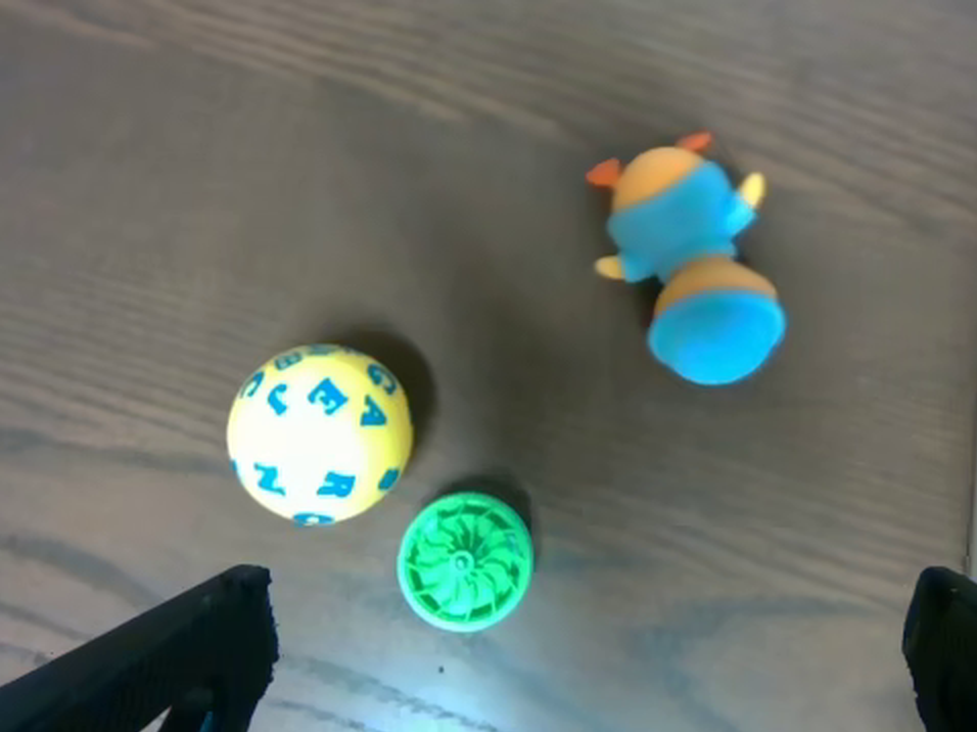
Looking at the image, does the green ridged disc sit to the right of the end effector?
no

